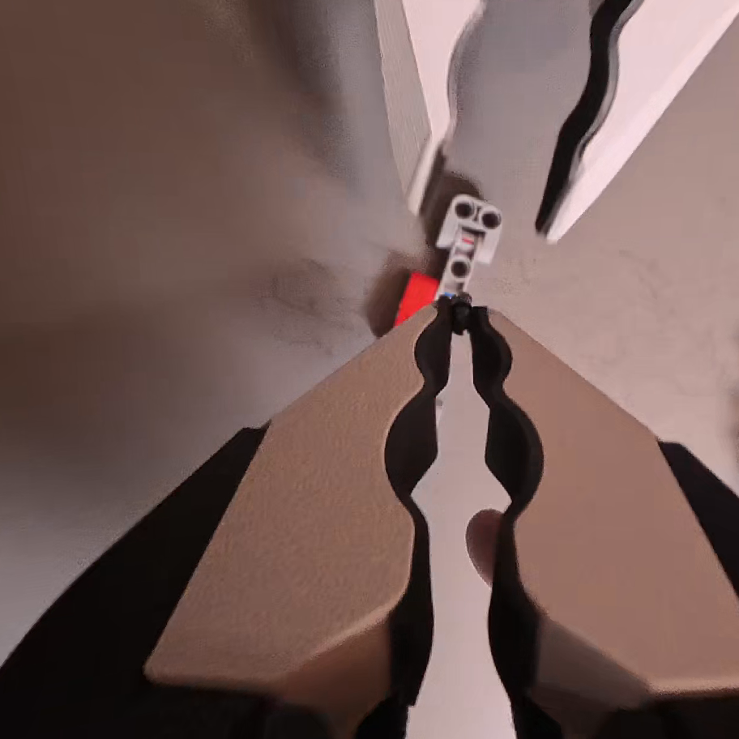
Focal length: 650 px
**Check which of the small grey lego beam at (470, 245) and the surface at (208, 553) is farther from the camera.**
the small grey lego beam at (470, 245)

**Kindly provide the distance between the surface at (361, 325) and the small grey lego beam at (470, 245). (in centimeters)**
3.8 centimeters

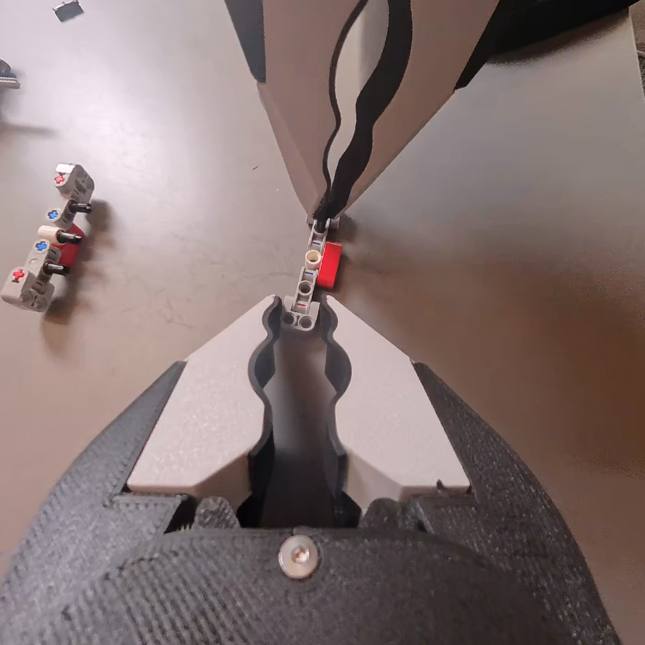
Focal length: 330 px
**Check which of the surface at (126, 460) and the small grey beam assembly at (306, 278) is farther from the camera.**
the small grey beam assembly at (306, 278)

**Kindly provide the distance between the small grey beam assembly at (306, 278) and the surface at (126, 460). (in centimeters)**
10.8 centimeters

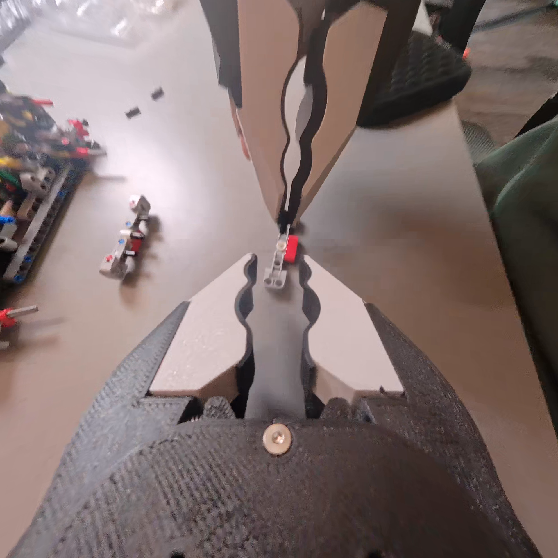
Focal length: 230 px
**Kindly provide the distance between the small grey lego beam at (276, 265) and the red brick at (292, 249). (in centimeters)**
1.8 centimeters

